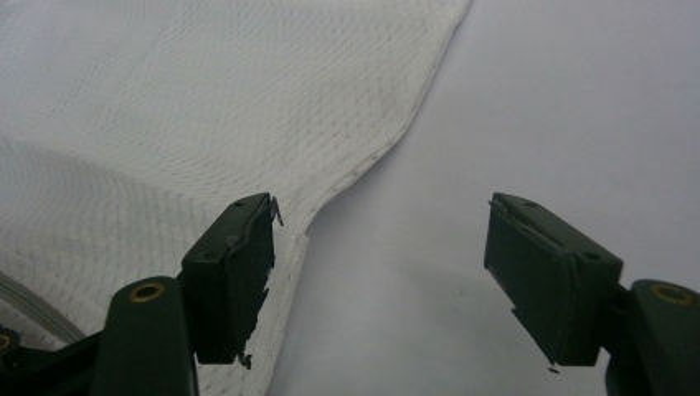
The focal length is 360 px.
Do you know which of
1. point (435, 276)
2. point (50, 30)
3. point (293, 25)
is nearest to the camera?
point (435, 276)

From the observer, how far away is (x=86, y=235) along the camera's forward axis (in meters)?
0.187

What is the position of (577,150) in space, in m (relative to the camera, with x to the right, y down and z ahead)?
(0.107, -0.022, 0.167)

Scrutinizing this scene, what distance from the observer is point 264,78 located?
220 mm

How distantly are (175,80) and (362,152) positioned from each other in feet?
0.462

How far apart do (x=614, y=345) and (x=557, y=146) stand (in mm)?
126

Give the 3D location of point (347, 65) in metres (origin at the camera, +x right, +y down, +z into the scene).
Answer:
(-0.001, -0.079, 0.213)

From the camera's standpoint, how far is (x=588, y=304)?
0.069m

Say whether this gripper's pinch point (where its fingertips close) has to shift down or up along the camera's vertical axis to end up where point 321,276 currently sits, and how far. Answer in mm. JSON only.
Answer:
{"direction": "down", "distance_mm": 29}

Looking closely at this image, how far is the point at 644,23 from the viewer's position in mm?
189

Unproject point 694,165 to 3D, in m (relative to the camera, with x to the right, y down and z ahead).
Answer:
(0.152, -0.014, 0.157)

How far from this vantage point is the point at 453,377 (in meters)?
0.136

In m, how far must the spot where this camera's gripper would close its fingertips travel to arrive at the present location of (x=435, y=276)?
0.057

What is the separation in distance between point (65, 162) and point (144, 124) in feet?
0.167

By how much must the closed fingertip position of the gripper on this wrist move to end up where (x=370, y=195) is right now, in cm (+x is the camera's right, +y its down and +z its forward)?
(0.2, -0.8, 6.3)

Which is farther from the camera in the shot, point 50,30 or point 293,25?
point 50,30

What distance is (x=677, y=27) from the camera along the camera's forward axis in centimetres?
18.6

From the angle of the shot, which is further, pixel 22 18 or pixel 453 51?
pixel 22 18

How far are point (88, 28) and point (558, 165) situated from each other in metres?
0.341

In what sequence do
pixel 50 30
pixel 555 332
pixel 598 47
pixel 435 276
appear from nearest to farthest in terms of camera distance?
pixel 555 332, pixel 435 276, pixel 598 47, pixel 50 30

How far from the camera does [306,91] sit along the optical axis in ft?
0.683

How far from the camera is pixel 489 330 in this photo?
0.464 feet

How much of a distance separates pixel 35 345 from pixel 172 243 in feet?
0.248

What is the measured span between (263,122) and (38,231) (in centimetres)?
13.5

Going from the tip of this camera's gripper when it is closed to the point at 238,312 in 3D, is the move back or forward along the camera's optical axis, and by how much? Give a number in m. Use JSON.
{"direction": "back", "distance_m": 0.039}

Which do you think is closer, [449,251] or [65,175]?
[449,251]

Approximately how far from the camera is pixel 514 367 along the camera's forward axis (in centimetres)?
13.5
